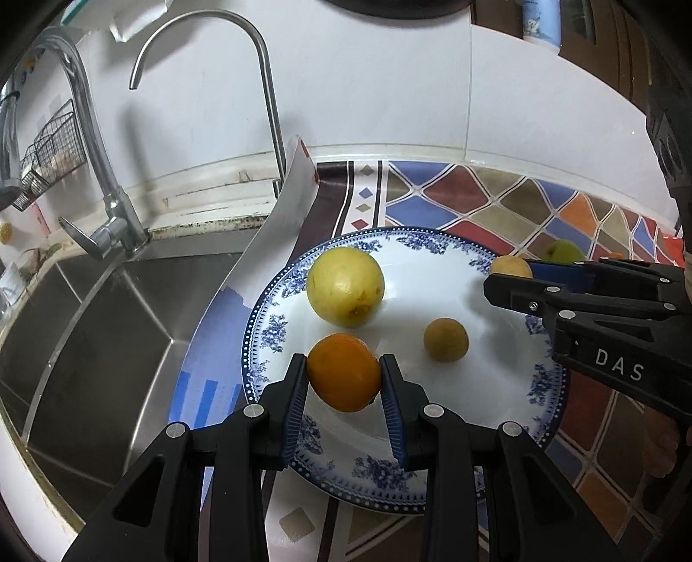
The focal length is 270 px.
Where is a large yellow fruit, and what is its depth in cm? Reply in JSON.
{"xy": [344, 286], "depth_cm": 14.8}
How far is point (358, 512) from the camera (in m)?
0.10
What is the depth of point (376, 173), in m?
0.30
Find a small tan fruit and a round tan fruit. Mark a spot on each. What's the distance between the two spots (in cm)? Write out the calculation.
Small tan fruit: at (445, 340), depth ≈ 14.0 cm
Round tan fruit: at (510, 267), depth ≈ 13.7 cm
Gap across the image ≈ 6.1 cm
Depth gap = 14.0 − 13.7 = 0.3 cm
Distance = √(gap across the image² + depth gap²) = √(6.1² + 0.3²) = 6.1 cm
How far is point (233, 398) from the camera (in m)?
0.15
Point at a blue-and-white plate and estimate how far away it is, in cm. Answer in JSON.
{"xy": [536, 381], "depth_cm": 12.4}
